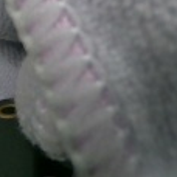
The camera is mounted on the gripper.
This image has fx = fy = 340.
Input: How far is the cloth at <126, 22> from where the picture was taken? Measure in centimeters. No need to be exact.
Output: 6 cm
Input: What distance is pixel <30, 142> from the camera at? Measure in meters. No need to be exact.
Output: 0.08 m
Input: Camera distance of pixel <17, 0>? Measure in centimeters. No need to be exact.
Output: 6 cm
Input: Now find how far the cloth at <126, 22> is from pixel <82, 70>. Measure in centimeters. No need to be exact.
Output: 1 cm
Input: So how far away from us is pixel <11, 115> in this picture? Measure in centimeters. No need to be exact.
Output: 9 cm
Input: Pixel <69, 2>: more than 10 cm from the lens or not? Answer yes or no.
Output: no
